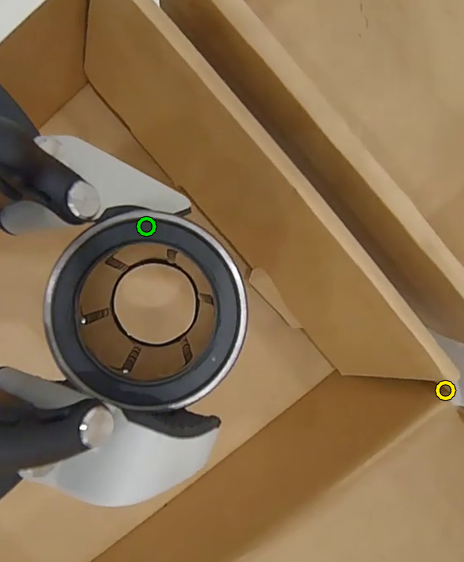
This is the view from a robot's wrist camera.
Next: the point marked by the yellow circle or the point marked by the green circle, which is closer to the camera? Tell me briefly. the point marked by the green circle
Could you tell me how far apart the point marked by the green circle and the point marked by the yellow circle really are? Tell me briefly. ~126 millimeters
